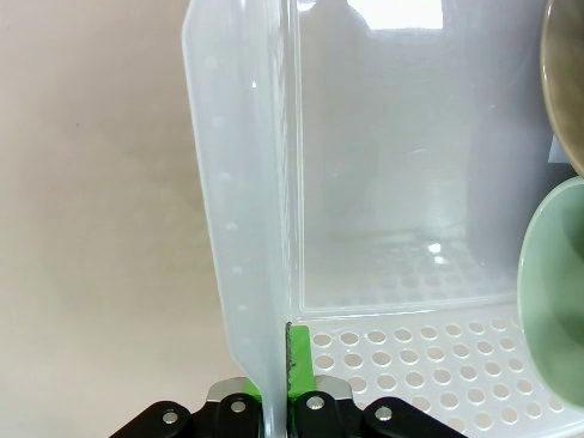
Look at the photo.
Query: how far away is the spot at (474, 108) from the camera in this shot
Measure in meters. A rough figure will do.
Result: 0.16 m
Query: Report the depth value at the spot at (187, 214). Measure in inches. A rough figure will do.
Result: 7 in
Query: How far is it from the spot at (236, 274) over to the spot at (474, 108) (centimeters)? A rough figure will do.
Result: 12 cm
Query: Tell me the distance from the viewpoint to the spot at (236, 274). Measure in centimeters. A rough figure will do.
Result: 9 cm
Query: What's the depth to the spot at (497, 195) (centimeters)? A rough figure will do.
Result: 18 cm
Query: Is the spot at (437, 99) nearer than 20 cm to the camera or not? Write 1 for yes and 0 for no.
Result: 1
